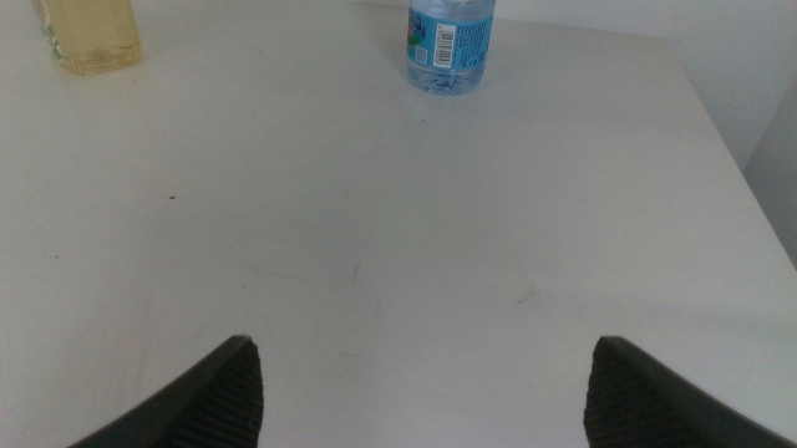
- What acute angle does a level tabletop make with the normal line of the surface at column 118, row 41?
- approx. 0 deg
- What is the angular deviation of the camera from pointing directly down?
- approx. 49 deg
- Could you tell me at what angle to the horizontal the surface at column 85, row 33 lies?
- approx. 88 deg
